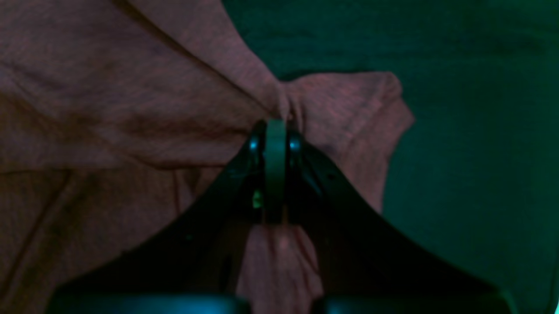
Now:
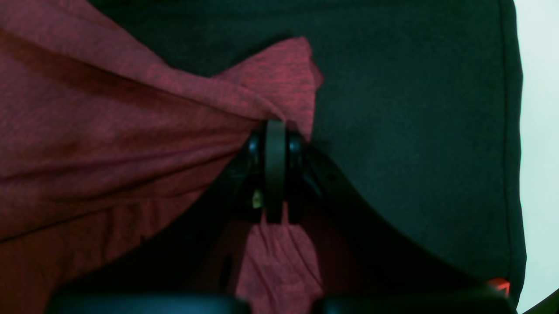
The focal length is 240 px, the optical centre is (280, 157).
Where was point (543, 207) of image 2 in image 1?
out of view
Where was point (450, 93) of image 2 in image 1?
[536, 148]
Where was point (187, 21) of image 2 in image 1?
[292, 56]
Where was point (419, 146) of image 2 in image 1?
[501, 199]
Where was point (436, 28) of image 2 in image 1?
[530, 83]
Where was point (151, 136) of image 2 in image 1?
hidden
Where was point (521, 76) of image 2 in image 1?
out of view
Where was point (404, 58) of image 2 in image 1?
[496, 110]
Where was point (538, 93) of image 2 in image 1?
out of view
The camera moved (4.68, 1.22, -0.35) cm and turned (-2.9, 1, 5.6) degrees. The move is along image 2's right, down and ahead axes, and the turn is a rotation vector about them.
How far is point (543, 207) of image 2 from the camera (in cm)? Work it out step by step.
In image 1: out of view, so can't triangulate
Estimated depth ≈ 17.8 cm
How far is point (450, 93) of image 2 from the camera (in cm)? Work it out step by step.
In image 1: (536, 148)
Lens distortion: small
Corrected for the turn = (536, 148) rotated by (2.9, -1, -5.6) degrees = (526, 112)
Parallax in x = 526 - 450 = 76 px
Pixels from centre = 526 - 280 = 246 px
Depth = (focal length · move right - pixels from centre · move ahead) / parallax = (240 · 4.68 - 246 · (-0.35)) / 76 = (1123.2 - (-86.1)) / 76 = 1209.3 / 76 = 15.9 cm
